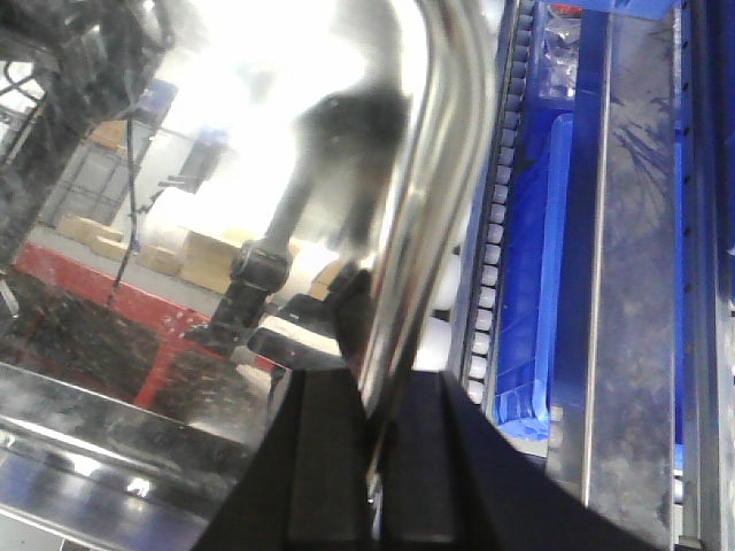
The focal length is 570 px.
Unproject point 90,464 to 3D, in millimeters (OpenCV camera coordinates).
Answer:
(-151, 115, 314)

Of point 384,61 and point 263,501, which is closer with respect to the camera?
point 263,501

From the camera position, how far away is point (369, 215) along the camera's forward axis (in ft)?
0.550

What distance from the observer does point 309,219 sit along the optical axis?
0.601ft

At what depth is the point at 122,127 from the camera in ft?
0.696

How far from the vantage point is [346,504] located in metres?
0.077

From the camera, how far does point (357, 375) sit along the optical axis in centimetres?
11.1

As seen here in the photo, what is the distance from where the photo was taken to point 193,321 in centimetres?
24.0

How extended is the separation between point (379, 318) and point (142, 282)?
164 millimetres

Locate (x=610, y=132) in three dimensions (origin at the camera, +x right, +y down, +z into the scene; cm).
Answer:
(12.3, -6.2, 28.9)

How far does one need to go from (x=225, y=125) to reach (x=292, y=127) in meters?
0.026

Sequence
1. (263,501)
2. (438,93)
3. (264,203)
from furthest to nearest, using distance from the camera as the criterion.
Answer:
(264,203)
(438,93)
(263,501)

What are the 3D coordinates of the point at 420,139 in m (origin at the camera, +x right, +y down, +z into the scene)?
(0.014, -0.030, 0.146)

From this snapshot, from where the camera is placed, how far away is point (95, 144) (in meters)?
0.221

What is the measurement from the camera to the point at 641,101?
29.7cm

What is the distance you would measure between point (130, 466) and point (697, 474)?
29.2cm

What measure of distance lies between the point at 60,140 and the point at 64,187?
0.071 ft

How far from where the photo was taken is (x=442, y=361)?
26.2 cm

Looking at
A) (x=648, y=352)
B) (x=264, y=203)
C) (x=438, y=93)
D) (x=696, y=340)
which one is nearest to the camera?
(x=438, y=93)

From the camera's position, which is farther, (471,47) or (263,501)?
(471,47)

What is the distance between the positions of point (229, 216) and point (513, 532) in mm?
159

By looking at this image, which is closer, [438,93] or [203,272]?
[438,93]

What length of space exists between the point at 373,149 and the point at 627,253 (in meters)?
0.150
